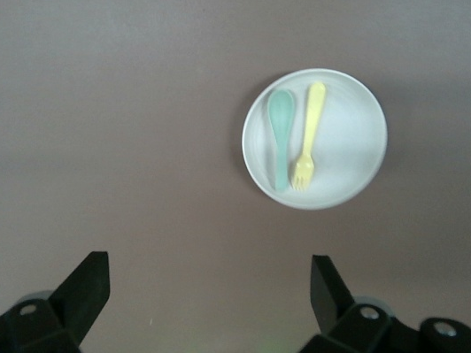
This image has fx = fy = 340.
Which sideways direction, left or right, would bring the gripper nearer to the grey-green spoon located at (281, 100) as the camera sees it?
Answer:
right
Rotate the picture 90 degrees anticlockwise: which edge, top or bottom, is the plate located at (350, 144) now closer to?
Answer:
top
